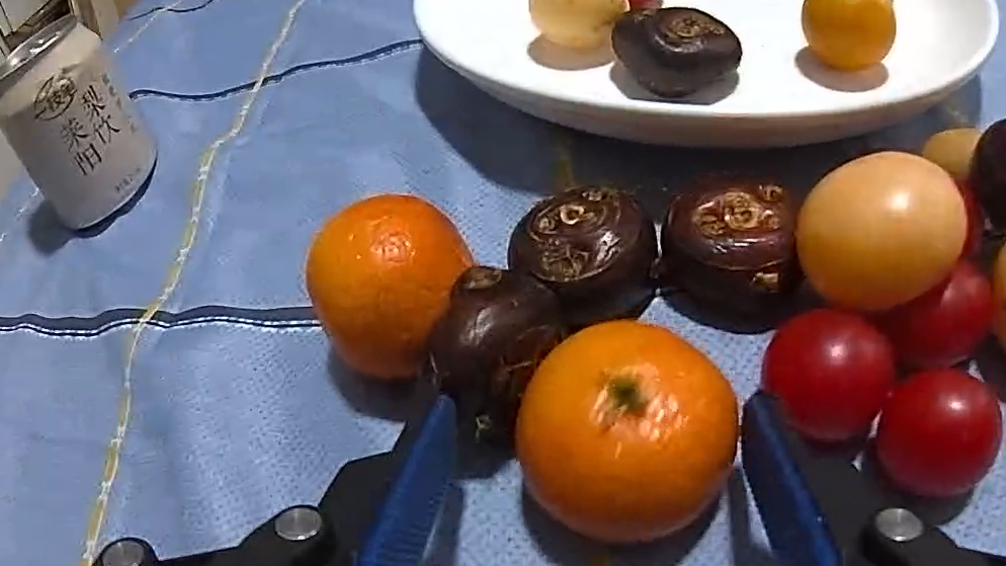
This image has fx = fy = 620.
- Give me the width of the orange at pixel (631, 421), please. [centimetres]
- 4 cm
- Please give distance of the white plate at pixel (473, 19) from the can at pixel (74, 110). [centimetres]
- 19 cm
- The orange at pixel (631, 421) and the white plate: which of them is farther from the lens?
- The white plate
